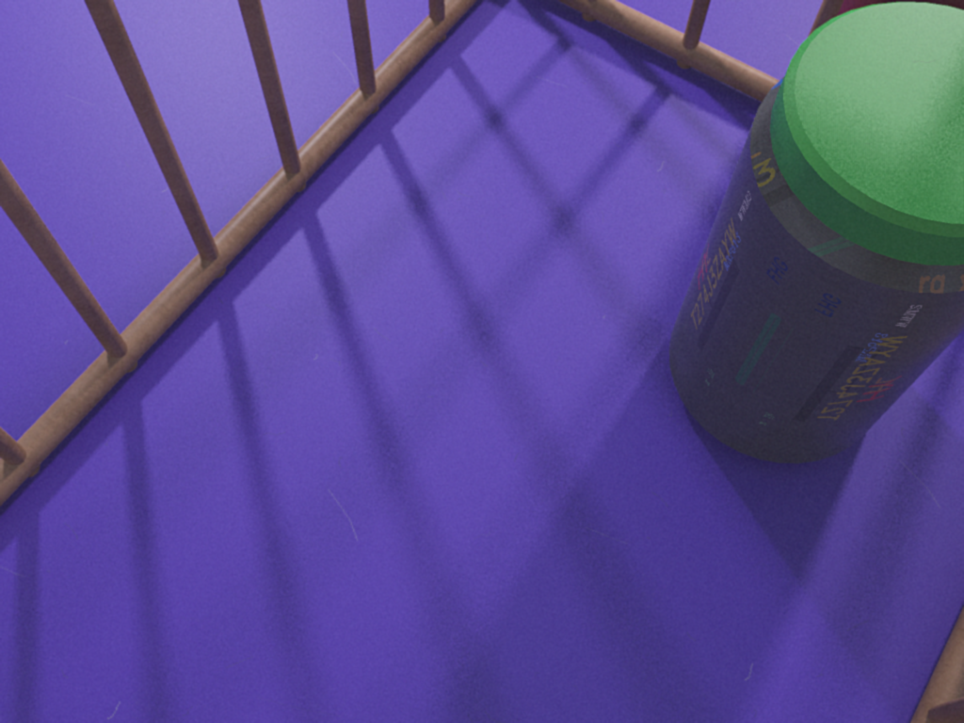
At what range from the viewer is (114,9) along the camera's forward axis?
244 millimetres

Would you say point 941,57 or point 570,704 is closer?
point 941,57

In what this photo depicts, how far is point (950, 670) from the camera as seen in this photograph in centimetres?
28.5

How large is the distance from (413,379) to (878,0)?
0.212 meters

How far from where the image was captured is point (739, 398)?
0.965 feet

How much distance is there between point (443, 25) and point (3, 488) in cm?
23.8

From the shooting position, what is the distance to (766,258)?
0.241 m

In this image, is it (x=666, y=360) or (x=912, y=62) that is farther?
(x=666, y=360)

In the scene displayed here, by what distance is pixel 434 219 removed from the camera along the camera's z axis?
36.6cm

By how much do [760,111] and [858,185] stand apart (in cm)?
4.3

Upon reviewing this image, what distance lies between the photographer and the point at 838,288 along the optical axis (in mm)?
229

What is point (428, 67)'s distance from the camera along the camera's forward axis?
400 mm

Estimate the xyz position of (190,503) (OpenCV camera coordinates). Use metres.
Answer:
(-0.094, 0.046, 0.317)

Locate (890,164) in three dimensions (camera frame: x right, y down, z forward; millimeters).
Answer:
(88, -43, 212)

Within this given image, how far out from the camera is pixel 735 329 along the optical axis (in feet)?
0.892

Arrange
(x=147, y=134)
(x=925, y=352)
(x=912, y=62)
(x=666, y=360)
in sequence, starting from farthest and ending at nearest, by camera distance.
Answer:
1. (x=666, y=360)
2. (x=147, y=134)
3. (x=925, y=352)
4. (x=912, y=62)

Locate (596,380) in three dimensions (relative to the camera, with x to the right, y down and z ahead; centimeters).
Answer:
(3.9, 0.7, 33.8)

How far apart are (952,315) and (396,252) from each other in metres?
0.193

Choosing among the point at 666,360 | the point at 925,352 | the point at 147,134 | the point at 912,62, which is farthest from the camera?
the point at 666,360

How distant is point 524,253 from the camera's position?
0.360 m

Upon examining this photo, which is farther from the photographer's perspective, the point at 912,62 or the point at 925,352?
the point at 925,352

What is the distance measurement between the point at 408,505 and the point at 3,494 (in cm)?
12.7

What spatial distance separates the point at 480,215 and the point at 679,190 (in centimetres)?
7.6
